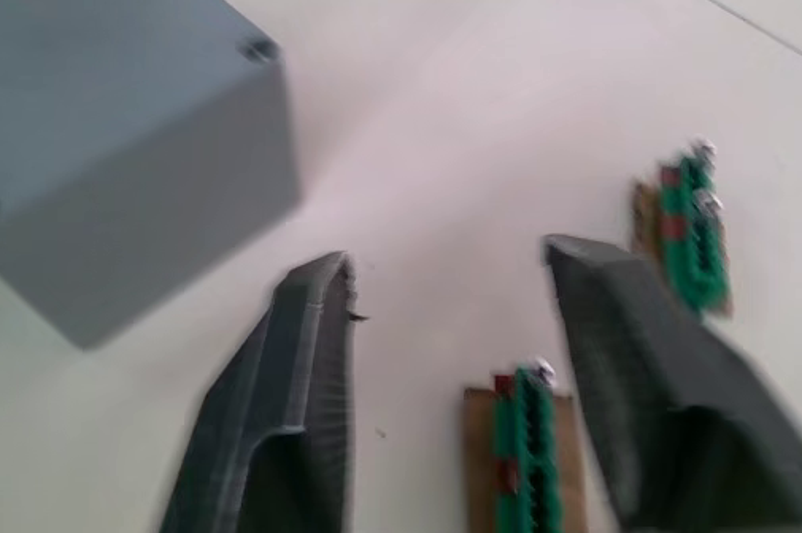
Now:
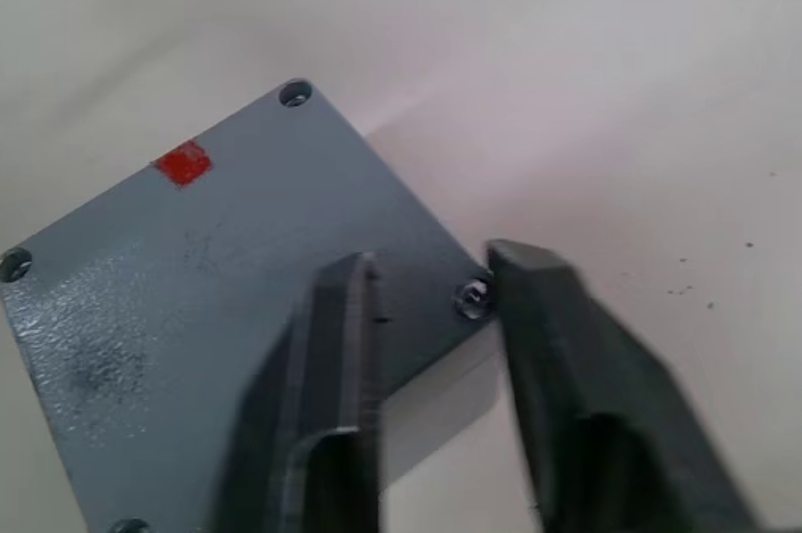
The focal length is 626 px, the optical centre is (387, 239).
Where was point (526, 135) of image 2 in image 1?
[312, 19]
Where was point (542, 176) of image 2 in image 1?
[323, 46]
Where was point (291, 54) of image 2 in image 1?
out of view
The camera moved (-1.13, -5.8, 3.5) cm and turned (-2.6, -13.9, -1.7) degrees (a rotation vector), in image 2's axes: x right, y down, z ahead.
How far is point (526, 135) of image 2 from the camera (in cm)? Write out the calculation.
In image 1: (312, 19)
Lens distortion: small
Corrected for the turn = (312, 19) rotated by (2.6, 13.9, 1.7) degrees = (472, -14)
Disparity in y = -14 - 135 = -149 px
Pixels from centre = -14 - 239 = -253 px
Depth = (focal length × move down - pixels from centre × move ahead) / disparity = (626 × (-5.8) - (-253) × 3.5) / (-149) = (-3630.8 - (-885.5)) / (-149) = -2745.3 / (-149) = 18.4 cm
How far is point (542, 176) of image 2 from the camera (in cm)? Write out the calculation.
In image 1: (323, 46)
Lens distortion: small
Corrected for the turn = (323, 46) rotated by (2.6, 13.9, 1.7) degrees = (482, 13)
Disparity in y = 13 - 176 = -163 px
Pixels from centre = 13 - 239 = -226 px
Depth = (focal length × move down - pixels from centre × move ahead) / disparity = (626 × (-5.8) - (-226) × 3.5) / (-163) = (-3630.8 - (-791)) / (-163) = -2839.8 / (-163) = 17.4 cm
